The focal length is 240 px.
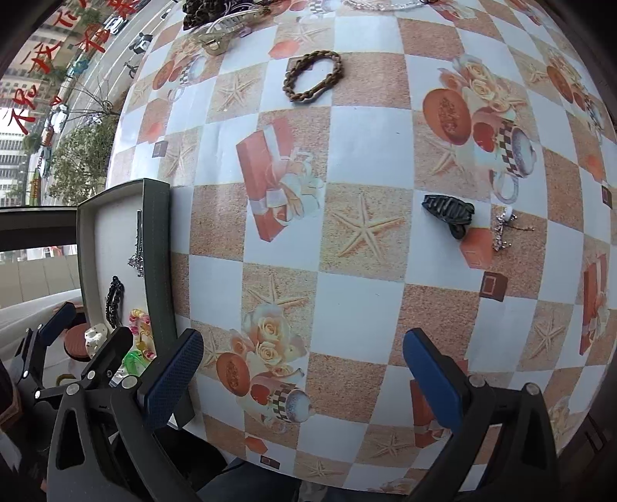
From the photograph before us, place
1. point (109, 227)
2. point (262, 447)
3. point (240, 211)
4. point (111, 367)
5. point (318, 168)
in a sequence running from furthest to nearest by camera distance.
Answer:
point (109, 227) > point (262, 447) > point (240, 211) > point (318, 168) > point (111, 367)

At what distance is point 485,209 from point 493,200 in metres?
0.01

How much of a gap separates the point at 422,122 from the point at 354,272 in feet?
0.43

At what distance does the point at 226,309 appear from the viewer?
0.685 feet

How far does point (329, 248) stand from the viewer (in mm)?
175

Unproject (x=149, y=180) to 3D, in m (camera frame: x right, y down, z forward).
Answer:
(-0.149, -0.082, 0.186)

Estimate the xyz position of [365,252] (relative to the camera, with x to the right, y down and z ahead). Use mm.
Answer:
(46, -8, 167)

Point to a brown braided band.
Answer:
(312,75)

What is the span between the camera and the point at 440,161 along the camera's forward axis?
0.466ft

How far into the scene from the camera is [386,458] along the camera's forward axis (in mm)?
175

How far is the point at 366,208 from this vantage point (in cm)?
16.3

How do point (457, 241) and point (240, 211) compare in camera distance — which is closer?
point (457, 241)

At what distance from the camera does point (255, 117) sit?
0.597 ft

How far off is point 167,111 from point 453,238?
330mm

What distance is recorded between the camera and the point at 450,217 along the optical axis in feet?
0.42

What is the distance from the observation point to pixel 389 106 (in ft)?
0.48

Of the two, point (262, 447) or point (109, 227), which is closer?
point (262, 447)

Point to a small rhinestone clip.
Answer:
[501, 228]

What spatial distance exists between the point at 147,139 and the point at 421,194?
312 millimetres
